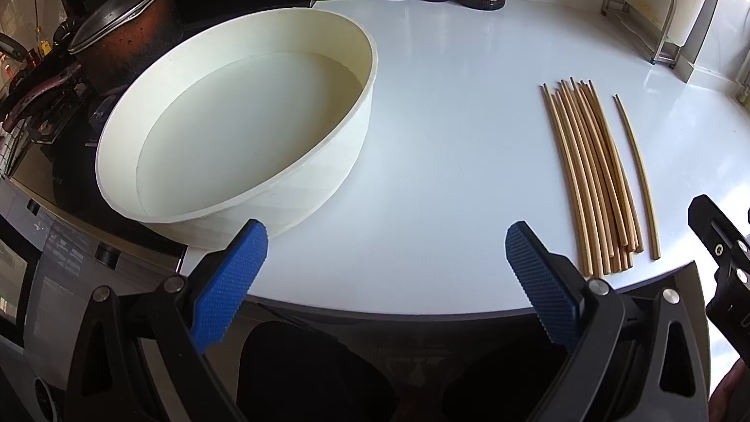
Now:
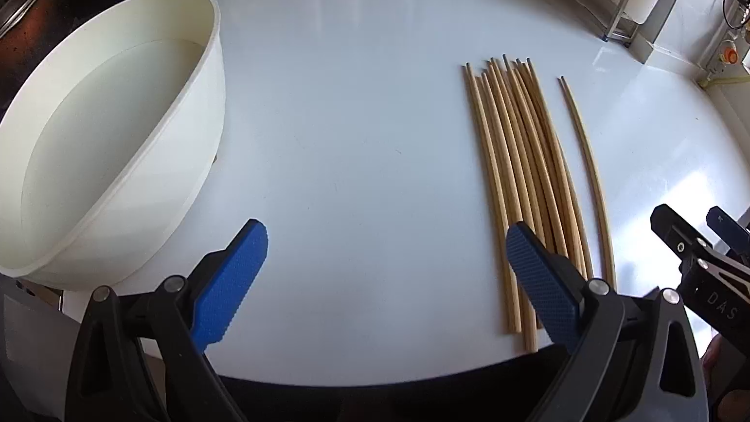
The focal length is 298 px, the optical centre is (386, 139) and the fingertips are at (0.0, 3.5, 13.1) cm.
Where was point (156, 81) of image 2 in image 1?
[296, 84]
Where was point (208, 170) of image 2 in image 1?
[350, 170]
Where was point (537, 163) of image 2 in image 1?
[602, 168]
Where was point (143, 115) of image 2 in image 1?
[289, 111]
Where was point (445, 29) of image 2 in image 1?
[523, 56]
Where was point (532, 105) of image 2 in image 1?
[595, 119]
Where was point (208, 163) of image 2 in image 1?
[352, 164]
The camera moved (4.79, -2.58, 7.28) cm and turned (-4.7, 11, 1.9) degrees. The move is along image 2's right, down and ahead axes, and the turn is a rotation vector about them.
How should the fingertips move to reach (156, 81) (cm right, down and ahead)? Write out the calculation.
In image 1: (296, 84)
Lens distortion: too large to triangulate
Estimated depth ~ 20.5 cm
Right of the camera ~ -20.6 cm
Down from the camera ~ -5.2 cm
Offset = (right, down, depth) - fingertips = (-20.6, -5.2, 20.5) - (0.0, 3.5, 13.1) = (-20.6, -8.7, 7.4) cm
Would closing now pinch that exact spot? no
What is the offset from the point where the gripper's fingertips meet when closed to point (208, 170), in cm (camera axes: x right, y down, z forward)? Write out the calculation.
In image 1: (350, 170)
Lens distortion: too large to triangulate
Estimated depth ~ 17.6 cm
Right of the camera ~ -12.1 cm
Down from the camera ~ 2.1 cm
Offset = (right, down, depth) - fingertips = (-12.1, 2.1, 17.6) - (0.0, 3.5, 13.1) = (-12.1, -1.4, 4.5) cm
Would closing now pinch that exact spot? no
